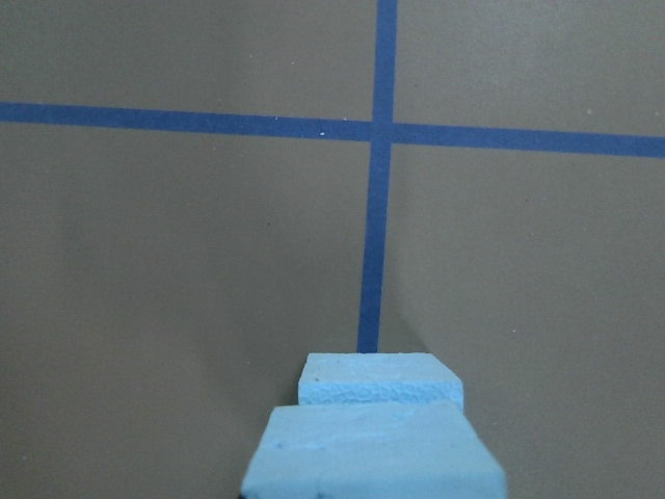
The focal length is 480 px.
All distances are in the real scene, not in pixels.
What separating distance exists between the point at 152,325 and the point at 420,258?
0.439 ft

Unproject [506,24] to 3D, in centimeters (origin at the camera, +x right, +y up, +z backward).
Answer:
(8.4, 11.0, -23.3)

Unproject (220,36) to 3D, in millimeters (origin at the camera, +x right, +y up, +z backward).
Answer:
(-55, 105, -236)

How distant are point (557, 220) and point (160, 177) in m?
0.193

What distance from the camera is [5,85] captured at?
239 mm

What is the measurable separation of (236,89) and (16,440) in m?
0.203

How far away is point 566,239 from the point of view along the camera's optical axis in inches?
9.03

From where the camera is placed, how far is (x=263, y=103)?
0.235m

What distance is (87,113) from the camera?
23.8cm

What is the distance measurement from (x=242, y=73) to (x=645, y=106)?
0.195 m

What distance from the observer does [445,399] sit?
0.560 feet

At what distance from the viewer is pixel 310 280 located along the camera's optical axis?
233mm

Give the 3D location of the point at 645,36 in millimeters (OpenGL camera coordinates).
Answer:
(151, 103, -230)

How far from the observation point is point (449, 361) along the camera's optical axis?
23.0 centimetres

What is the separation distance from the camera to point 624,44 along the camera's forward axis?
231mm

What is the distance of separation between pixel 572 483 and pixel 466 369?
73 mm

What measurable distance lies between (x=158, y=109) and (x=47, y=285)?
0.102m

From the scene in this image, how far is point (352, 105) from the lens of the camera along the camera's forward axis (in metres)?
0.234
